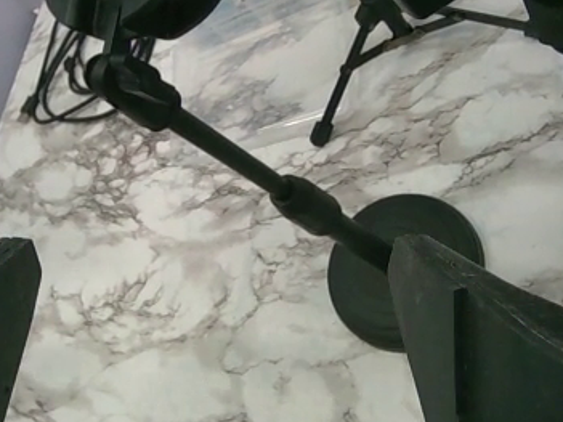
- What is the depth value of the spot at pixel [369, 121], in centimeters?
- 51.3 centimeters
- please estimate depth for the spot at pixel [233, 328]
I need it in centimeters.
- 51.4 centimeters
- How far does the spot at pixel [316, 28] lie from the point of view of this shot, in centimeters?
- 58.8 centimeters
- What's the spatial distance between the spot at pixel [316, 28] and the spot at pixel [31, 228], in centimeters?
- 41.5 centimeters
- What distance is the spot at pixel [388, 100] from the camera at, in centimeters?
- 51.0 centimeters
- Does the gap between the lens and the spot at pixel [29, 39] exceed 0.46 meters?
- yes
